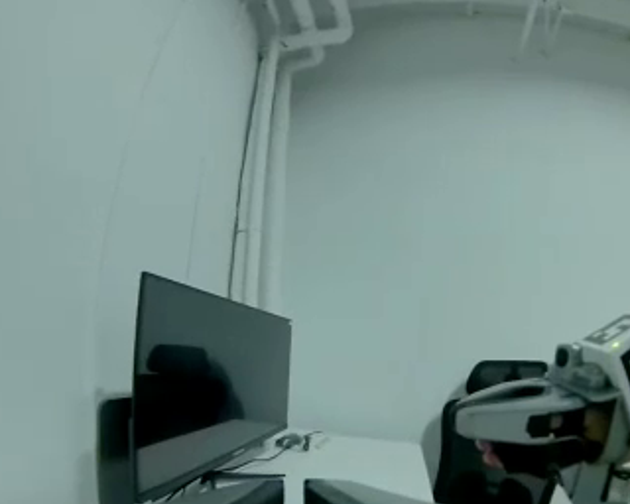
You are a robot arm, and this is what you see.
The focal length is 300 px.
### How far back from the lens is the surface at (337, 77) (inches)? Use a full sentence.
The z-distance from the camera to the surface at (337, 77) is 73.7 inches.

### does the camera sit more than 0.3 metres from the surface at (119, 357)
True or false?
true

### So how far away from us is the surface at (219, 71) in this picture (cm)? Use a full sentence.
In this image, the depth of the surface at (219, 71) is roughly 115.3 centimetres.

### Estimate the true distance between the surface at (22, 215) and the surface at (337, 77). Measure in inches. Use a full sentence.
The surface at (337, 77) lies at a distance from the surface at (22, 215) of about 75.1 inches.

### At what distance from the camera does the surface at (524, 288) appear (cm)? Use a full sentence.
Along the camera's viewing axis, the surface at (524, 288) is 121.9 centimetres out.

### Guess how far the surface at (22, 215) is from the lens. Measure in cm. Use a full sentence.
Measured from the camera, the surface at (22, 215) is 40.2 centimetres away.

